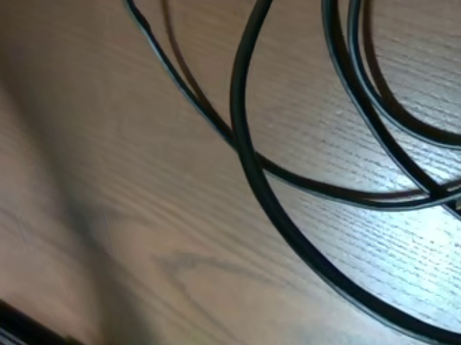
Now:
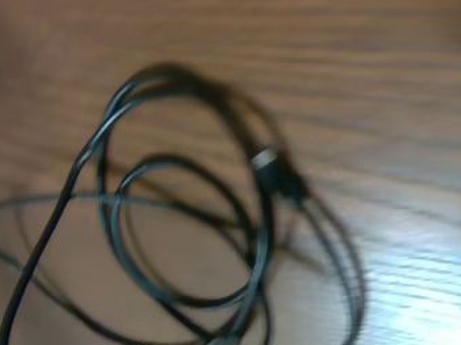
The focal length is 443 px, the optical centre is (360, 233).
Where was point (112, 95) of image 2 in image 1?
out of view
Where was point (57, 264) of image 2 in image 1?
[211, 43]
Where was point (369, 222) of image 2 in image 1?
out of view
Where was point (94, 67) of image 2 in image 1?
out of view
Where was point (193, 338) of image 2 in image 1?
[408, 187]
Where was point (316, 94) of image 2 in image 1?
out of view
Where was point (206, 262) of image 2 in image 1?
out of view
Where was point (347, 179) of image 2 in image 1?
out of view
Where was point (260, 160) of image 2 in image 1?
out of view
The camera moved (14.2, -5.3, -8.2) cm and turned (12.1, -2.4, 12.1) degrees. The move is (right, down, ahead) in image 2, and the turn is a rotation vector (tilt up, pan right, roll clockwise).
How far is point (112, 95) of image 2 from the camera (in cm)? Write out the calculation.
Match in image 1: out of view, so can't triangulate
Depth ≈ 24.7 cm
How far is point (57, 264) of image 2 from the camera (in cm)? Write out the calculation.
Match in image 1: (211, 43)
Lens distortion: small
With the camera's turn undone = (211, 43) rotated by (-12.1, 2.4, -12.1) degrees = (215, 177)
Disparity in x = 215 - 57 = 158 px
Pixels from centre = 215 - 360 = -145 px
Depth = (focal length · move right - pixels from centre · move ahead) / disparity = (443 · 14.2 - (-145) · (-8.2)) / 158 = (6290.6 - 1189) / 158 = 5101.6 / 158 = 32.3 cm
